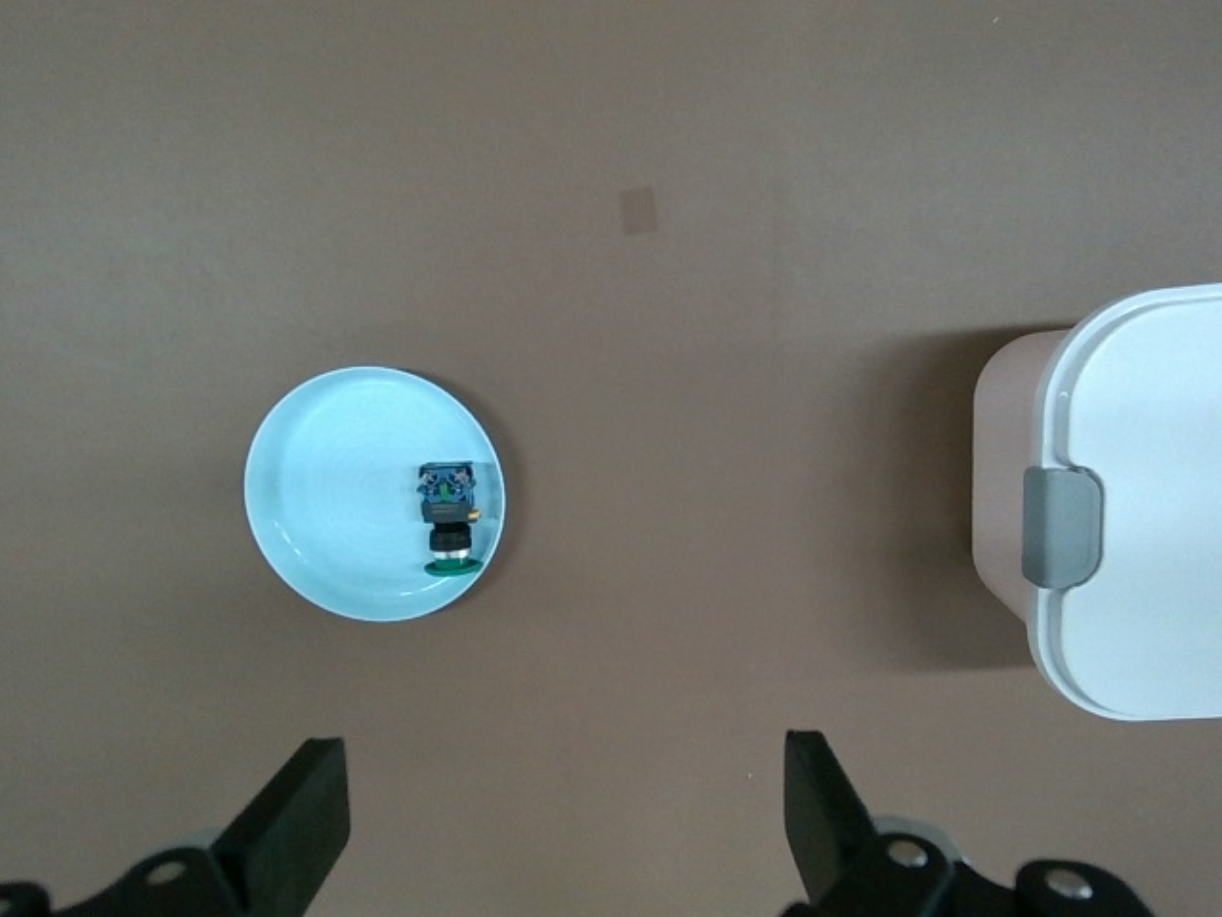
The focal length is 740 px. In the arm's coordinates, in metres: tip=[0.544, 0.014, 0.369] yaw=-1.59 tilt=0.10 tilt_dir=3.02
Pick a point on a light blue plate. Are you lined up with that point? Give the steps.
Light blue plate: pixel (337, 457)
Where the gripper would land: (607, 454)
Gap right in the image: about -0.194 m
Gap up in the image: about 0.002 m
Image right, in the arm's axes = (cos(yaw), sin(yaw)) = (cos(-1.59), sin(-1.59)) = (-0.019, -1.000)
Image up, in the arm's axes = (-sin(yaw), cos(yaw)) = (1.000, -0.019)
Move = gap right * image right + gap up * image up = -0.194 * (-0.019, -1.000) + 0.002 * (1.000, -0.019) = (0.006, 0.194) m
New position = tip + move = (0.544, 0.014) + (0.006, 0.194) = (0.550, 0.208) m
Length of the move = sqrt(0.006^2 + 0.194^2) = 0.194 m
Lined up (within 0.02 m)? 0.194 >= 0.02, so no
